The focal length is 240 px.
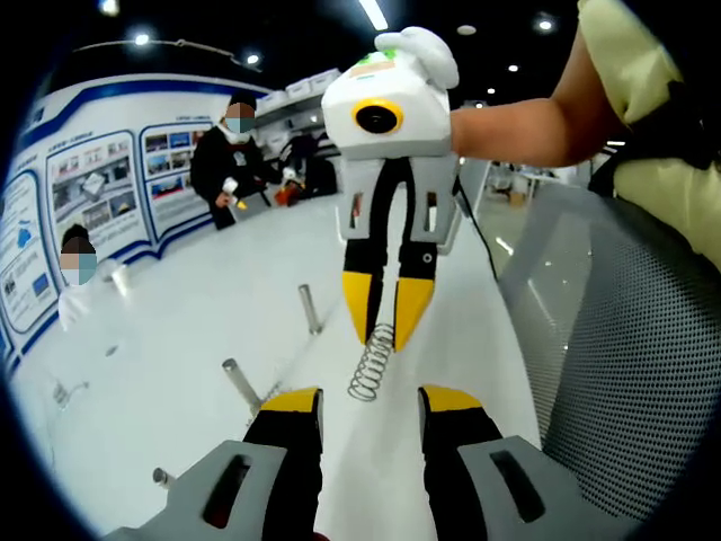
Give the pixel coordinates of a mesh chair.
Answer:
(631, 337)

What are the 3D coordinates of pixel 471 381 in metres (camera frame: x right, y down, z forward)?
(0.088, 0.088, 0.173)

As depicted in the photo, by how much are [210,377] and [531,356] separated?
1.124 ft

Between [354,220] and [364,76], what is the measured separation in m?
0.094

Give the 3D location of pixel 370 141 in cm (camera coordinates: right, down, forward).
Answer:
(0.2, -8.1, 12.7)

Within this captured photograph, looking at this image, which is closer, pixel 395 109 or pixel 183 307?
pixel 395 109

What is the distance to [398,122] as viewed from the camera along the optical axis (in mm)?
106

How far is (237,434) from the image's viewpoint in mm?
142

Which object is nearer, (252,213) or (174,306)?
(174,306)

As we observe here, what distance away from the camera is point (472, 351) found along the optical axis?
20.4cm

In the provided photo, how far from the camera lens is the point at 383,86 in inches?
3.51

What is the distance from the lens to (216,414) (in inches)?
6.25

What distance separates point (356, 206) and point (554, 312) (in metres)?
0.235

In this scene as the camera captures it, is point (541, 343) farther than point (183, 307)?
No

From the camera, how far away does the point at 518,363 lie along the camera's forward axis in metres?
0.177

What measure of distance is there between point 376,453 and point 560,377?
17.1cm

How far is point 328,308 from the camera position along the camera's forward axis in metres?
0.304

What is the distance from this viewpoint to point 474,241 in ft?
1.529
